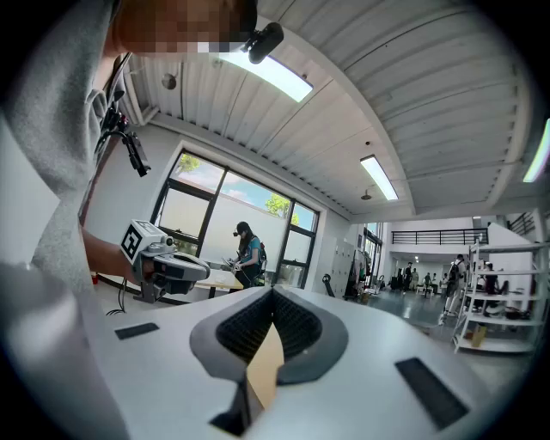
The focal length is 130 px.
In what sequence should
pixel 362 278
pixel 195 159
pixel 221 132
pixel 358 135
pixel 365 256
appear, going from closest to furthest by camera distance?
pixel 358 135, pixel 221 132, pixel 195 159, pixel 362 278, pixel 365 256

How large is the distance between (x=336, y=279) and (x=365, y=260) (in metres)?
1.748

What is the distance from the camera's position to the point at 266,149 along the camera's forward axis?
2.041 metres

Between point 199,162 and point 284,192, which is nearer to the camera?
point 199,162

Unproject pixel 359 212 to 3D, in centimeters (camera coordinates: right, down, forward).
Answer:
(252.1, -28.6, 342.4)

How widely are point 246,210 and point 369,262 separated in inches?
170.62

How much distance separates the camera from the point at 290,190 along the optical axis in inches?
107.30

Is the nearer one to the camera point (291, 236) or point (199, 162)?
point (199, 162)

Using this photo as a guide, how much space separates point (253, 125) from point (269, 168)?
874 mm

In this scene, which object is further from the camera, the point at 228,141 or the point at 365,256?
the point at 365,256

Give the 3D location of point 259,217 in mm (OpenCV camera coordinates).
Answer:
(-307, -96, 2758)

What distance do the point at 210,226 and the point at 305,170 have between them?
2.054 m

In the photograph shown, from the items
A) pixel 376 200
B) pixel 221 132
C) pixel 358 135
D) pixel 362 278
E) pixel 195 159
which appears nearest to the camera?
pixel 358 135

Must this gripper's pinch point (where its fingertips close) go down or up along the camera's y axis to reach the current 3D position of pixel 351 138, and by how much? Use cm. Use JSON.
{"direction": "up", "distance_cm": 117.8}

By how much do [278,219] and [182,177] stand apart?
7.110 feet

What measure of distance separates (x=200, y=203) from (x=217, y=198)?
33.2 centimetres

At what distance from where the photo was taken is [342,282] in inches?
111.55

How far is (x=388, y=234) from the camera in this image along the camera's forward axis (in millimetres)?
4908

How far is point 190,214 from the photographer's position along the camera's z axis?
6.733 ft

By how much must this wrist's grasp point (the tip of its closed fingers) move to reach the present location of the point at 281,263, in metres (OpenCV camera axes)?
(0.171, 0.889, 2.787)

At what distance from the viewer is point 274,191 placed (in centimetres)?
287.5

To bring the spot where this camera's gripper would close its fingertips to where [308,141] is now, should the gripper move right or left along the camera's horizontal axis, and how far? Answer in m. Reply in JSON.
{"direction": "right", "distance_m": 0.512}

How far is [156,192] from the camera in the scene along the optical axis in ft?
5.238

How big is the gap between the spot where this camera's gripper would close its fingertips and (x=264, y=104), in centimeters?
188.3

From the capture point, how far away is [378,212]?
9.977 ft

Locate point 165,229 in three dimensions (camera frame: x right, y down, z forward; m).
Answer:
(-1.841, 0.112, 1.817)

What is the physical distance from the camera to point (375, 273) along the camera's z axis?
15.621 feet
